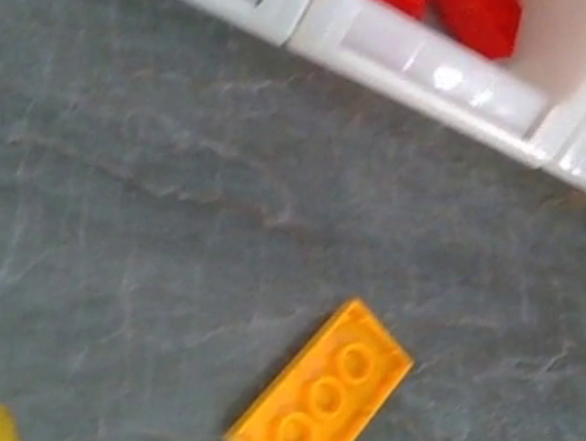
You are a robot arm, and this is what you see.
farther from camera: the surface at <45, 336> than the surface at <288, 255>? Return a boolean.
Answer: false
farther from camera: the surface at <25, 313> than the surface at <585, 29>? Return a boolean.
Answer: false
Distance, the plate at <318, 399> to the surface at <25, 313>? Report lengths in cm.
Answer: ~9.5 centimeters
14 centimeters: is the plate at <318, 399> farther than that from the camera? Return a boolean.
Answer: true
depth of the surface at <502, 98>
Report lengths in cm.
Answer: ~28.4 centimeters
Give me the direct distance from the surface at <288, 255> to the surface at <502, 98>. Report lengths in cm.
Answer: ~10.2 centimeters
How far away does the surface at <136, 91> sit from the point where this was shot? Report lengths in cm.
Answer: ~26.6 centimeters
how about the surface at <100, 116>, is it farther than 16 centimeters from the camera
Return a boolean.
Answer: true
